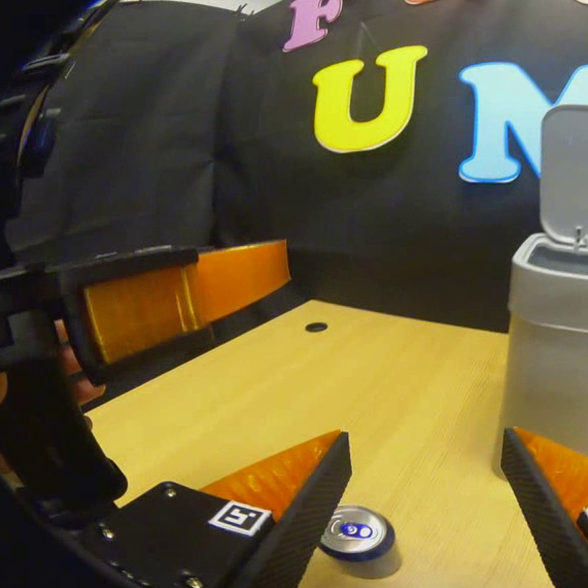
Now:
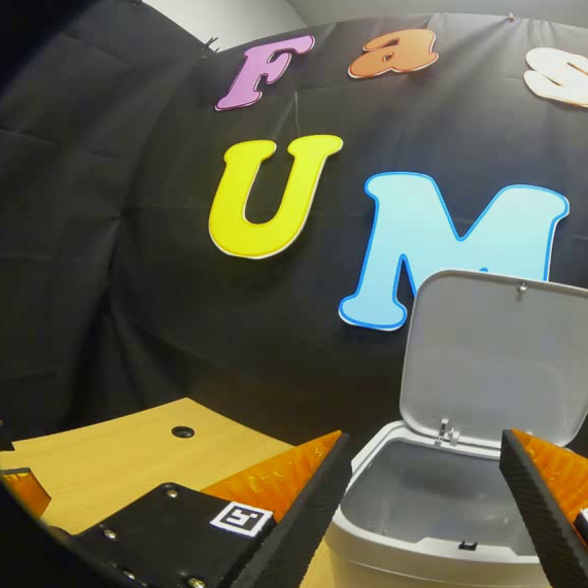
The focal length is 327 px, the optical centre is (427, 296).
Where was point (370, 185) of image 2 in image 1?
[464, 75]
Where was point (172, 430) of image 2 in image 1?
[306, 328]
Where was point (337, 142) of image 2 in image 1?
[422, 50]
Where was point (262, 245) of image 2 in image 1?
[375, 137]
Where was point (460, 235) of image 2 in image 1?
[552, 101]
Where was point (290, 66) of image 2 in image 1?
[344, 6]
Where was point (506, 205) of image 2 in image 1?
[584, 78]
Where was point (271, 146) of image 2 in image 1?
[358, 63]
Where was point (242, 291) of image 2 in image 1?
[361, 182]
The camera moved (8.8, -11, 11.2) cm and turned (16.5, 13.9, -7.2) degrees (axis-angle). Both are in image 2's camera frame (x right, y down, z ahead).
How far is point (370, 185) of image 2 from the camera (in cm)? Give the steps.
Match in image 1: (464, 75)
Lens distortion: too large to triangulate
Depth ≈ 55.9 cm
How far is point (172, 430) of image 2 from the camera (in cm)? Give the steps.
Match in image 1: (306, 328)
Lens distortion: too large to triangulate
Depth ≈ 53.2 cm
